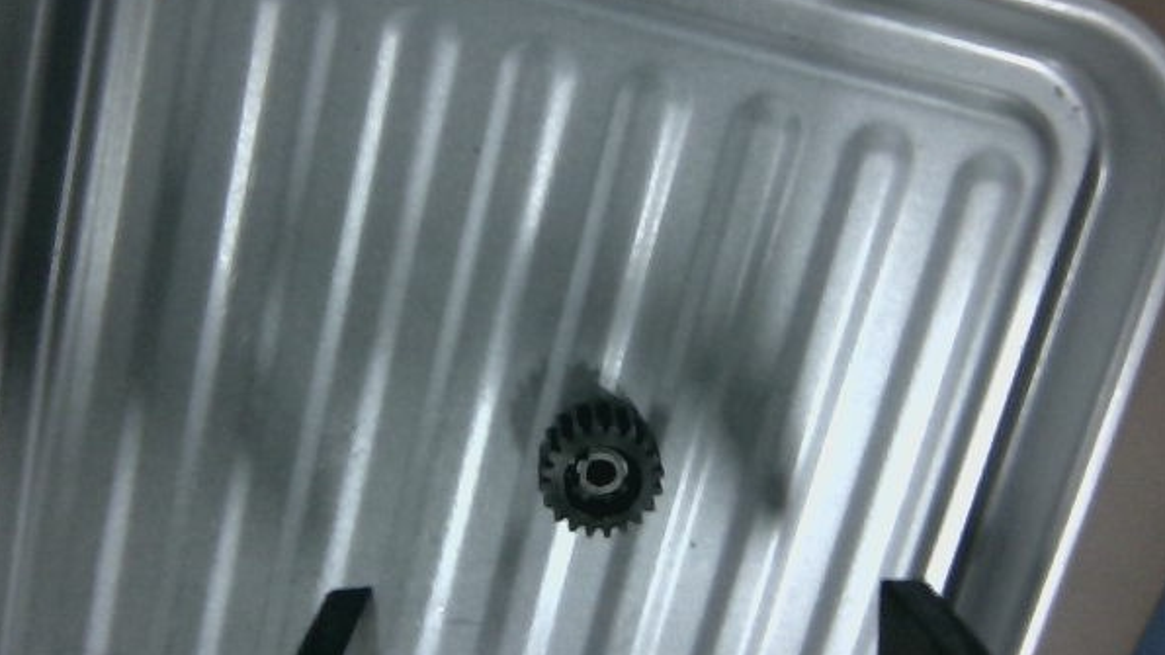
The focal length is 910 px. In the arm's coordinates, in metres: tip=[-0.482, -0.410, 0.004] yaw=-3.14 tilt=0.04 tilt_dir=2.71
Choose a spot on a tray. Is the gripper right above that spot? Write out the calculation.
Tray: pixel (221, 110)
Where the gripper would land: (616, 586)
Gap right in the picture: about -0.065 m
Gap up in the picture: about 0.089 m
Picture right, in the arm's axes = (cos(yaw), sin(yaw)) = (cos(-3.14), sin(-3.14)) = (-1.000, -0.002)
Picture up, in the arm's axes = (-sin(yaw), cos(yaw)) = (0.002, -1.000)
Move = gap right * picture right + gap up * picture up = -0.065 * (-1.000, -0.002) + 0.089 * (0.002, -1.000) = (0.065, -0.089) m
Goal = tip + move = (-0.482, -0.410) + (0.065, -0.089) = (-0.417, -0.499) m
Distance to move = sqrt(0.065^2 + (-0.089)^2) = 0.110 m
Lined up (within 0.02 m)? 0.110 >= 0.02, so no
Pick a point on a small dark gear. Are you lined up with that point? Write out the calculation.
Small dark gear: pixel (601, 476)
Where the gripper would land: (616, 586)
Gap right in the picture: about -0.003 m
Gap up in the picture: about 0.025 m
Picture right, in the arm's axes = (cos(yaw), sin(yaw)) = (cos(-3.14), sin(-3.14)) = (-1.000, -0.002)
Picture up, in the arm's axes = (-sin(yaw), cos(yaw)) = (0.002, -1.000)
Move = gap right * picture right + gap up * picture up = -0.003 * (-1.000, -0.002) + 0.025 * (0.002, -1.000) = (0.003, -0.025) m
Goal = tip + move = (-0.482, -0.410) + (0.003, -0.025) = (-0.479, -0.435) m
Distance to move = sqrt(0.003^2 + (-0.025)^2) = 0.025 m
Lined up (within 0.02 m)? 0.025 >= 0.02, so no
